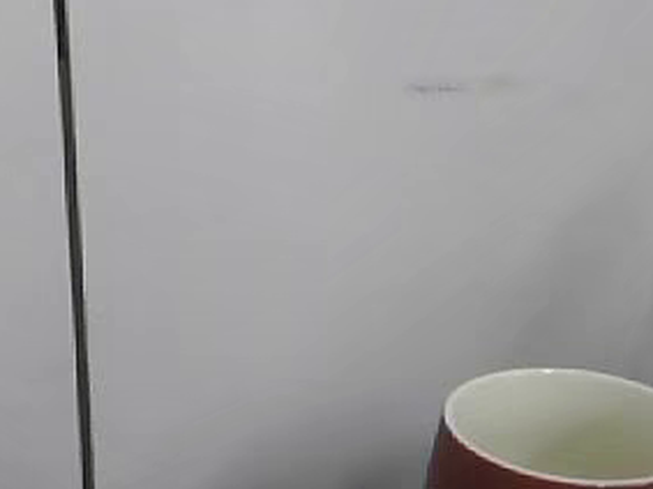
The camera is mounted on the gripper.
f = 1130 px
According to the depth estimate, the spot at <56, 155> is 362 mm from the camera.
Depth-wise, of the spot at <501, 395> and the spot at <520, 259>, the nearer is the spot at <501, 395>.
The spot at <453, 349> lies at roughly 425 mm from the camera.
